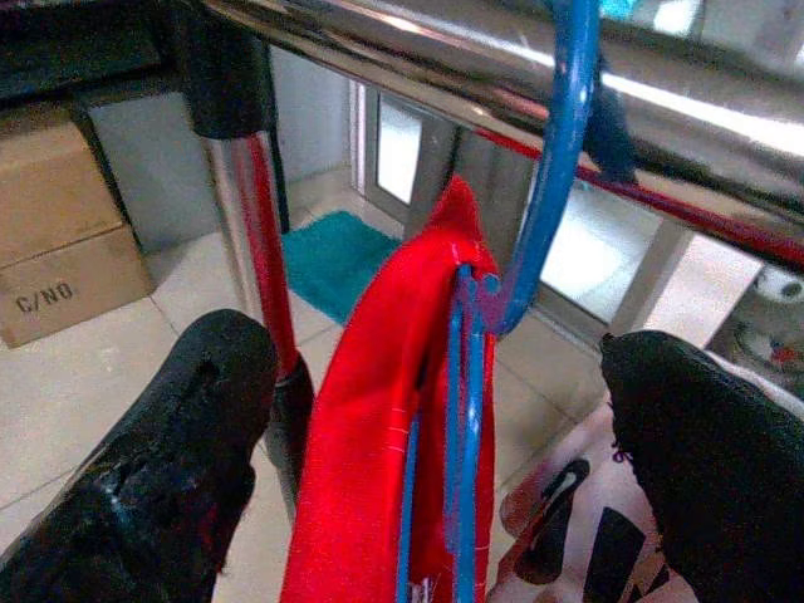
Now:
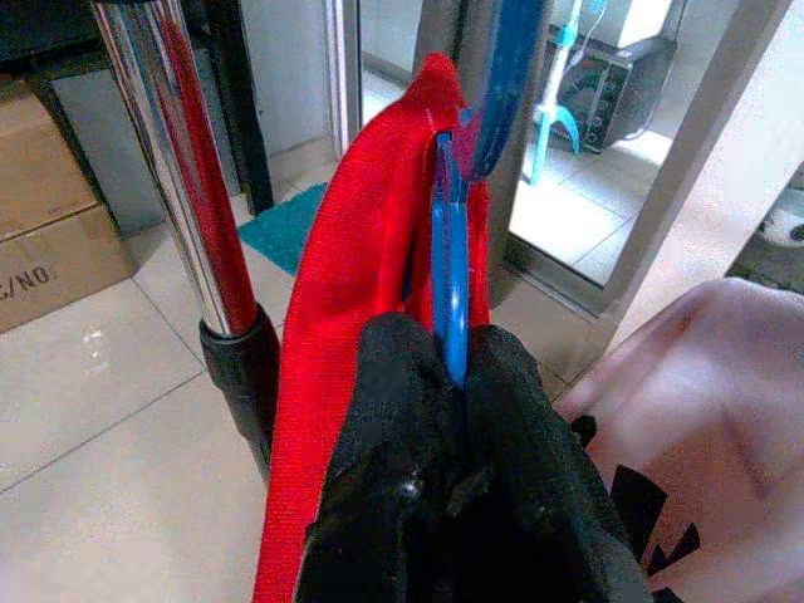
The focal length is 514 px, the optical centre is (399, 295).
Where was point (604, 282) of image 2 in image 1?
[609, 319]
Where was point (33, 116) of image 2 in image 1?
[70, 143]
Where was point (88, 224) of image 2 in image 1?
[113, 243]
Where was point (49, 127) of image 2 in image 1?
[84, 153]
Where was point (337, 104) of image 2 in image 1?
[355, 137]
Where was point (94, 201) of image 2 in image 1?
[120, 223]
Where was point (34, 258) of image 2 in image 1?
[60, 274]
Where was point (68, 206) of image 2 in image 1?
[95, 227]
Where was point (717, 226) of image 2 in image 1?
[718, 278]
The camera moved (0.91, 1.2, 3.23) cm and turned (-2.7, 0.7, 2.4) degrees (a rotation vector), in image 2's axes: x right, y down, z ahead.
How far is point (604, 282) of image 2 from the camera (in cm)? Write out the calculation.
In image 1: (609, 319)
Lens distortion: small
With the camera's turn undone = (609, 319) rotated by (2.7, -0.7, -2.4) degrees = (602, 286)
Shift in y = 286 - 282 = 4 px, too small to triangulate
Estimated depth ≈ 120.0 cm
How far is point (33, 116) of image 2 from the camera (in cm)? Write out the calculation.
In image 1: (70, 143)
Lens distortion: small
With the camera's turn undone = (70, 143) rotated by (2.7, -0.7, -2.4) degrees = (49, 129)
Shift in x = 49 - 33 = 16 px
Pixels from centre = 49 - 399 = -350 px
Depth = (focal length × move right - pixels from centre × move ahead) / shift = (514 × 0.91 - (-350) × 3.23) / 16 = (467.74 - (-1130.5)) / 16 = 1598.24 / 16 = 99.9 cm
